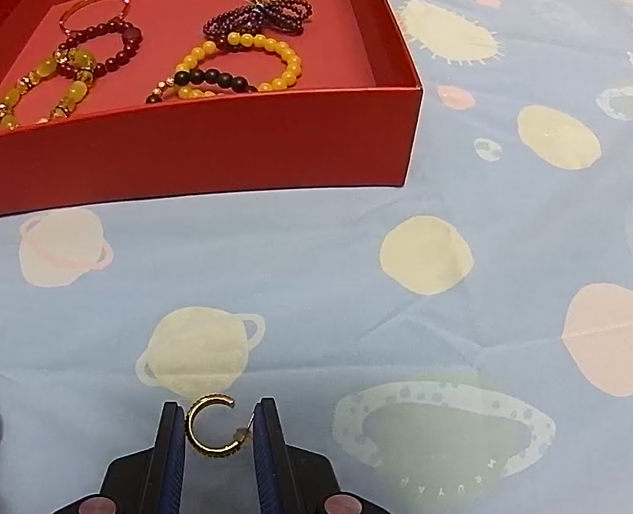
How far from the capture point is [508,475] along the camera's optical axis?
0.431 ft

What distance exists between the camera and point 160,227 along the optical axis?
18.3 centimetres

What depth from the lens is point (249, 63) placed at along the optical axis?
0.24 metres

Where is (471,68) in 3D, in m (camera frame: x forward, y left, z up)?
(0.238, -0.088, 0.102)

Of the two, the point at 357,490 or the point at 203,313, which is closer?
the point at 357,490

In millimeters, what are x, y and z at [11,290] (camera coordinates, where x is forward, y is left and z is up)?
(169, 126, -12)

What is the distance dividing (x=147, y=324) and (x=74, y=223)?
0.06 m

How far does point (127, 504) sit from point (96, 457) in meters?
0.07

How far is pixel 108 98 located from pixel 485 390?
0.757ft

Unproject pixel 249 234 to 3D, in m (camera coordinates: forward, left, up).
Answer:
(0.180, 0.025, 0.009)

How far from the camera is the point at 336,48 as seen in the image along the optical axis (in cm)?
24.7

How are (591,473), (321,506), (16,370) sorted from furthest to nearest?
(16,370) > (591,473) > (321,506)

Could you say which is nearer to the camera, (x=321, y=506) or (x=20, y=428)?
(x=321, y=506)

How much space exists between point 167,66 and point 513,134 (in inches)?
7.38

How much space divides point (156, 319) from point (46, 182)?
7.9cm

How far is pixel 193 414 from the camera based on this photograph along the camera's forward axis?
14.1cm

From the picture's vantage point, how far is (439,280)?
0.554 feet

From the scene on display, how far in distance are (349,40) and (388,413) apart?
20.2cm

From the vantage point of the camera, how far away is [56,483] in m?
0.13

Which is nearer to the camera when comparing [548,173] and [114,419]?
[114,419]

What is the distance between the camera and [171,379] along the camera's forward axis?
0.15m

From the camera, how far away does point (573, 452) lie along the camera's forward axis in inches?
5.28

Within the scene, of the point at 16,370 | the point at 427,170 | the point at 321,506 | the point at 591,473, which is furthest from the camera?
the point at 427,170
